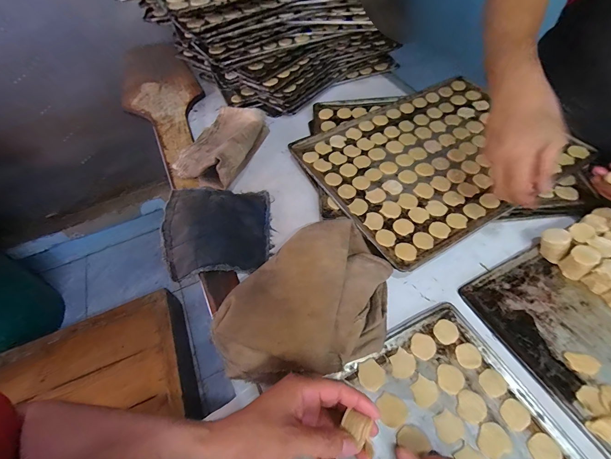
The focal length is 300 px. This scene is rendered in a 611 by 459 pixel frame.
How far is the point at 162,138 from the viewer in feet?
2.105

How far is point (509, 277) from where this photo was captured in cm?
43.7

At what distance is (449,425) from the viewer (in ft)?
1.076

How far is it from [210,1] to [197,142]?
0.778ft

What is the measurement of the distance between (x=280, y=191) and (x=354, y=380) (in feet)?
1.144

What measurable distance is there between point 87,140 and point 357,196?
1017 mm

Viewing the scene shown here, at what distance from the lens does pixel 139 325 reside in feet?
3.378

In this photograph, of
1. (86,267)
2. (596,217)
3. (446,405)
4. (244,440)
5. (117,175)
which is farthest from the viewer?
(86,267)

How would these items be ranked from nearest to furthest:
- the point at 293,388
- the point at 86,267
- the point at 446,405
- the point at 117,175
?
the point at 293,388 < the point at 446,405 < the point at 117,175 < the point at 86,267

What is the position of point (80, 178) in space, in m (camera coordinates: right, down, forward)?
(-0.868, -0.197, 1.141)

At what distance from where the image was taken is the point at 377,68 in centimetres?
81.3

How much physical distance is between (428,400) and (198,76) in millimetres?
897

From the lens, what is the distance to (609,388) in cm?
34.5

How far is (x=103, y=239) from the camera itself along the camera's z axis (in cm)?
135.3

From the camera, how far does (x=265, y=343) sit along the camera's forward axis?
1.223ft

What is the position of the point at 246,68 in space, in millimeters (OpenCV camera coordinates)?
(-125, -339, 631)

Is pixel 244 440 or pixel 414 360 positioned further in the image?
pixel 414 360

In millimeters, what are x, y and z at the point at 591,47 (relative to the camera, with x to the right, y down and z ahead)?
(469, -298, 495)

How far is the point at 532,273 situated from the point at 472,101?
408mm

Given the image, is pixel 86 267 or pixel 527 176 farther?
pixel 86 267

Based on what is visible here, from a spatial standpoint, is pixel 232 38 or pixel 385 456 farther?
pixel 232 38

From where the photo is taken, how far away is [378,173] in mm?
539

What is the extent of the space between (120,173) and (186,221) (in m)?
0.908
